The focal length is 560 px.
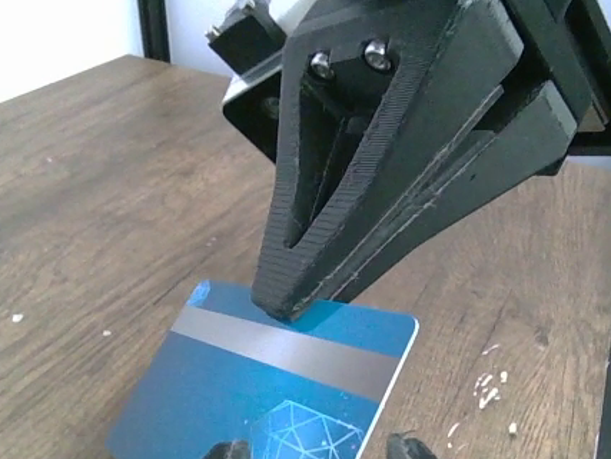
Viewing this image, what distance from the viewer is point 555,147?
0.434ft

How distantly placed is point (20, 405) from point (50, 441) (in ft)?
0.12

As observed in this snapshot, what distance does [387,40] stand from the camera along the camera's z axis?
126 millimetres

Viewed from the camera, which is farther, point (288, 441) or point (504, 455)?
point (504, 455)

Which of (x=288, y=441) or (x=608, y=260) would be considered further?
(x=608, y=260)

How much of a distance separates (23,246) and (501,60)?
0.43 metres

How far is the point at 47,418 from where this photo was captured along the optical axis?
317 mm

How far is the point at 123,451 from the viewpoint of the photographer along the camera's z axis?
141 mm

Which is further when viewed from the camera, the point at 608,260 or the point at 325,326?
the point at 608,260

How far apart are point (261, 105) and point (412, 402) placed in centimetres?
21.5

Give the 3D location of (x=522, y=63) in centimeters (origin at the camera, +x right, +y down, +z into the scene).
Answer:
(4.8, -3.7, 12.6)

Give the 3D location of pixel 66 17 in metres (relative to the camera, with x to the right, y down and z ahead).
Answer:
(-0.312, -0.276, 0.755)

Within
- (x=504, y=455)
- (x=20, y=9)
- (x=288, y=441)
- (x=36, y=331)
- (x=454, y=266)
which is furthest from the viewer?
(x=20, y=9)

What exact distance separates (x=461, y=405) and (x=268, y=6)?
0.830 ft

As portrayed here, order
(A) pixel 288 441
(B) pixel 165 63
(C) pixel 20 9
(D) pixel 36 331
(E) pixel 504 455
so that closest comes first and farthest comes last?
1. (A) pixel 288 441
2. (E) pixel 504 455
3. (D) pixel 36 331
4. (C) pixel 20 9
5. (B) pixel 165 63

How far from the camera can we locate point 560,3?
0.405ft

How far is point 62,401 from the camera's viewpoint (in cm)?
32.7

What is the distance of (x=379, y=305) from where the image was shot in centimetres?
41.0

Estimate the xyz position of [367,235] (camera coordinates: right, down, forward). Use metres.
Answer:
(0.013, 0.001, 0.122)

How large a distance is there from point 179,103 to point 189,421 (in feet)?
2.08

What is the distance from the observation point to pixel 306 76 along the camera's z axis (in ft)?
0.49

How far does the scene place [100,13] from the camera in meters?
0.80

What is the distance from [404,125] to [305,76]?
0.144 ft
